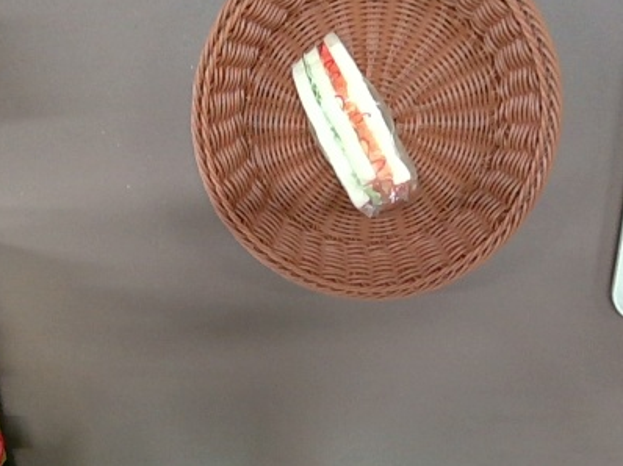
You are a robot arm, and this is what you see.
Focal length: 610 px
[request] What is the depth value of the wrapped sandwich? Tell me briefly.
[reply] Looks like 45.0 cm.
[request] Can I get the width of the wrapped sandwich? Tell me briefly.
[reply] Something like 5.4 cm.
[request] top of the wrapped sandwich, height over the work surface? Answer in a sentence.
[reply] Its top is 13.2 cm up.
